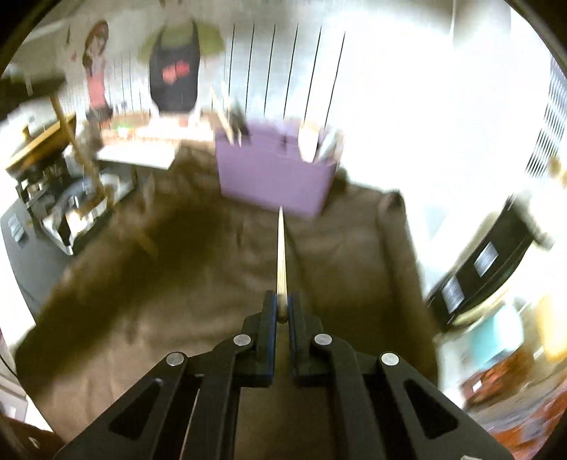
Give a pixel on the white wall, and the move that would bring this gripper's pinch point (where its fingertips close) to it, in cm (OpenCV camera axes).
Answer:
(407, 106), offset (22.0, -27.3, 15.6)

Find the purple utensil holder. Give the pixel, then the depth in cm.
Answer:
(272, 173), 30.3 cm

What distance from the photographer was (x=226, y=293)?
0.234 metres

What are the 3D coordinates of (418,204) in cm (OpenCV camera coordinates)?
(22.9, -6.0, 31.3)

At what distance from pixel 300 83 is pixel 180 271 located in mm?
366

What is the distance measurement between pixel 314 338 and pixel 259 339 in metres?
0.022

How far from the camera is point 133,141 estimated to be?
1.575ft

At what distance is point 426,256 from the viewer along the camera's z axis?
0.814ft

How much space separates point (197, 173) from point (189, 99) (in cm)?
19.4

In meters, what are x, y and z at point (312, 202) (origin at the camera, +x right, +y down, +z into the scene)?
(0.044, -0.055, 0.319)

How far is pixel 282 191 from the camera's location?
31.9 cm

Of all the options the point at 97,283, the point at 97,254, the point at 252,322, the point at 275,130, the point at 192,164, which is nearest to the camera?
the point at 252,322

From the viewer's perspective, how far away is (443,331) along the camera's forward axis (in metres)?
0.204

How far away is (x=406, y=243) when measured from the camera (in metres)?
0.258

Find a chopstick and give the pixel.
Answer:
(280,255)

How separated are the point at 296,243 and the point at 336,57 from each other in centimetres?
32.6

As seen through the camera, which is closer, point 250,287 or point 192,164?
point 250,287

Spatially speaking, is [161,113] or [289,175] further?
[161,113]

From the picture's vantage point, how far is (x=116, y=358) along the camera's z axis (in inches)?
6.05

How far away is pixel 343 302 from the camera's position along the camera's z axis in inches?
9.46
